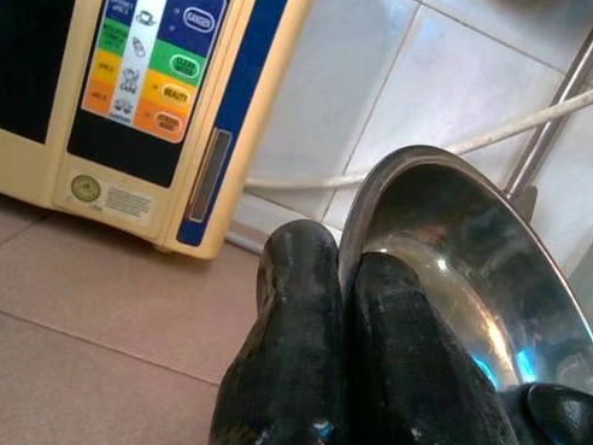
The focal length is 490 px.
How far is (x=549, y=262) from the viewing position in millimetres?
209

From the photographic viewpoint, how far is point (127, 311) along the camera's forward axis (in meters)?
0.301

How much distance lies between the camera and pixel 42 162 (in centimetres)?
32.1

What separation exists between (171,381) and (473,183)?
18.7cm

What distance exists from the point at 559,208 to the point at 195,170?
410 millimetres

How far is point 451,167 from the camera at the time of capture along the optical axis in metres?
0.173

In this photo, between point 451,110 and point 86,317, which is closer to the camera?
point 86,317

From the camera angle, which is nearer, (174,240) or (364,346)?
(364,346)

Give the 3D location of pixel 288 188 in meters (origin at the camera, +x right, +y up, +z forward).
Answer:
(-0.008, 0.035, 0.508)

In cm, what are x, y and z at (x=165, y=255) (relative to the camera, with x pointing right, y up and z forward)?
(-10.3, -2.6, 38.2)

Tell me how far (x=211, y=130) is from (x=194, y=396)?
169 mm

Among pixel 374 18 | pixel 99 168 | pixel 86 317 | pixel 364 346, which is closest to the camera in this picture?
pixel 364 346

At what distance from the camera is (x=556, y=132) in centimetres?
47.7

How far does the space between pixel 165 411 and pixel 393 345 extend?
0.208 metres

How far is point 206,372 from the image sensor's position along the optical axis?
0.281 m

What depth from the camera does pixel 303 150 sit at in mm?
497

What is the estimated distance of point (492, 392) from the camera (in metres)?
0.062

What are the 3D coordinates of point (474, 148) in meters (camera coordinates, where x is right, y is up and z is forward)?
(0.177, 0.073, 0.481)

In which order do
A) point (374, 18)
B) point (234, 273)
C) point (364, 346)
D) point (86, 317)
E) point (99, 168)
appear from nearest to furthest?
point (364, 346) → point (86, 317) → point (99, 168) → point (234, 273) → point (374, 18)

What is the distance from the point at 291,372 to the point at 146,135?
0.289 meters

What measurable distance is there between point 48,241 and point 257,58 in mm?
188

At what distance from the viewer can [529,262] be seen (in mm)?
210
